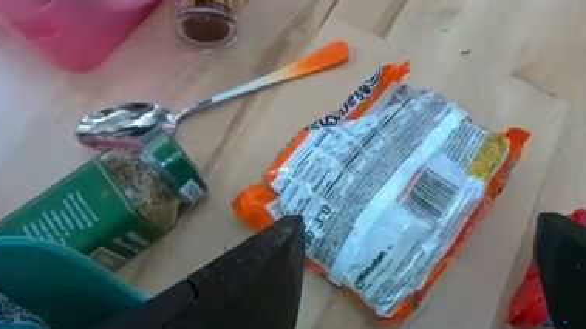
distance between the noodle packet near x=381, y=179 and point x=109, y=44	20 cm.
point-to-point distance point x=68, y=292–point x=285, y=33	21 cm.
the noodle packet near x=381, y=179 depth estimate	26 cm.
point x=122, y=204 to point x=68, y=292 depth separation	5 cm.
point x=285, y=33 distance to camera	35 cm.
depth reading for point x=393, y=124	27 cm.
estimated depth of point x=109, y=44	34 cm.
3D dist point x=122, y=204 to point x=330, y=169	10 cm.
